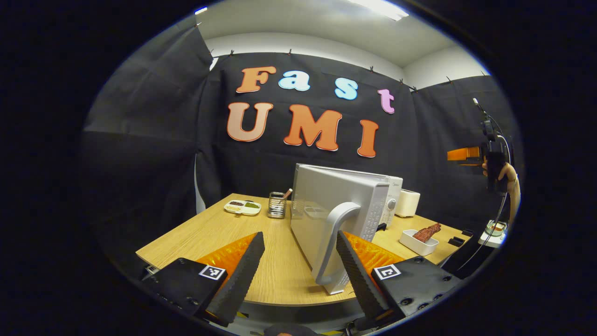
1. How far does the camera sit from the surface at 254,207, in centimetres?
64.5
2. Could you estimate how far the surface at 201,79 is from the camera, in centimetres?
80.9
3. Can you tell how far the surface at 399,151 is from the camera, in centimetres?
100.2
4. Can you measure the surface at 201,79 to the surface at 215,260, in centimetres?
138.2
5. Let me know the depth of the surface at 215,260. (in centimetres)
8.0
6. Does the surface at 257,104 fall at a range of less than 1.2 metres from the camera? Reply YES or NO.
YES.
